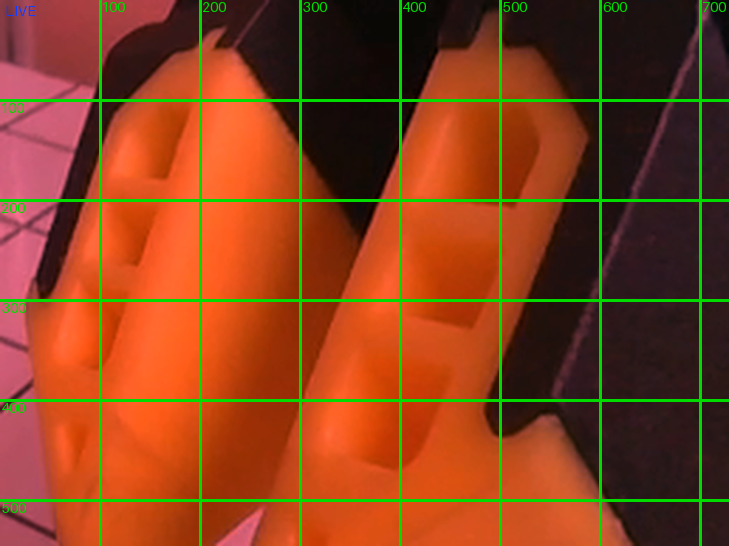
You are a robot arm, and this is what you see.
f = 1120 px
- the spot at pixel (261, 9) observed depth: 135 millimetres
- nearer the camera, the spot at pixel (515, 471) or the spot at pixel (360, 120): The spot at pixel (515, 471)
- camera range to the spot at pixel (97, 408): 124 millimetres
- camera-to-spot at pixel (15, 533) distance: 439 millimetres
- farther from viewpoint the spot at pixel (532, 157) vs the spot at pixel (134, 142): The spot at pixel (134, 142)
